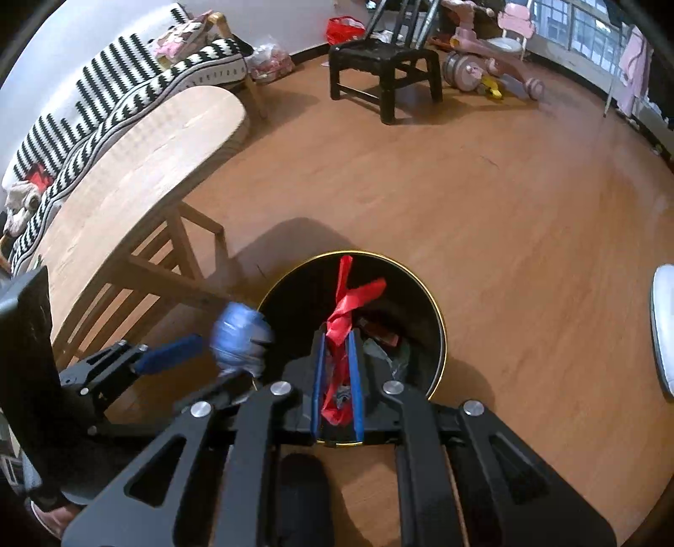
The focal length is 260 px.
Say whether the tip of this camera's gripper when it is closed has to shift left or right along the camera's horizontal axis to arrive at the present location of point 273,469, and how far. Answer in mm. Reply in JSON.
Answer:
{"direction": "left", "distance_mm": 17}

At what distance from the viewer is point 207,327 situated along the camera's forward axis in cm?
61.9

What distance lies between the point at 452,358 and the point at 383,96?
0.900 m

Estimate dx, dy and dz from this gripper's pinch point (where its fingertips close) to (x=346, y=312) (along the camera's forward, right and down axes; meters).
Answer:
(0.001, 0.003, -0.018)

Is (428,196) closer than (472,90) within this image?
Yes

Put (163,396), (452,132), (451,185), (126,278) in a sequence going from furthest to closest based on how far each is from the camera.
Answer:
(452,132) > (451,185) > (163,396) > (126,278)

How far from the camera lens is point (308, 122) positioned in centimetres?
98.0

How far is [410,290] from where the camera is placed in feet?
1.088

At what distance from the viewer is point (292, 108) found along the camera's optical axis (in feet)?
3.551

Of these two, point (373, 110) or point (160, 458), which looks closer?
point (160, 458)

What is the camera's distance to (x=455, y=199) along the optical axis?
662mm

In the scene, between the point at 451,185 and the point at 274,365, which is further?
the point at 451,185

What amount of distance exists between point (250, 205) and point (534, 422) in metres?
1.008

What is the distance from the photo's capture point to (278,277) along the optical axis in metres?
0.652

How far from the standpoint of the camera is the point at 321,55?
1.528 metres

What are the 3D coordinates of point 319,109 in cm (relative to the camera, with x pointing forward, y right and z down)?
(102.1, -8.6, -77.1)

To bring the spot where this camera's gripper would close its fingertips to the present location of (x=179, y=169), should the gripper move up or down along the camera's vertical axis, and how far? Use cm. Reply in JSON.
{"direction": "up", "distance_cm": 14.0}

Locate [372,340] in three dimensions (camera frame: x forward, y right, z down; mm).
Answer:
(490, 66, 128)

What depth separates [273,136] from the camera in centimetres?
97.4

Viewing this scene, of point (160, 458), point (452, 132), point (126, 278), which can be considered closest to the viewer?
point (160, 458)

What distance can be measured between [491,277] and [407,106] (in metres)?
0.838

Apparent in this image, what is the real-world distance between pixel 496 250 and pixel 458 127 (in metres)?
0.573

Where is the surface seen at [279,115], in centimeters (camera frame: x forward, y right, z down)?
(107.5, -29.4, -79.3)

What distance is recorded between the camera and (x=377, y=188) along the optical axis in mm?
726

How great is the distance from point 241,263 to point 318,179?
0.355 metres

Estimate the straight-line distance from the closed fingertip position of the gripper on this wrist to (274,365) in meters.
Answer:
0.255

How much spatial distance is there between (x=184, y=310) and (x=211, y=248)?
8.38 inches
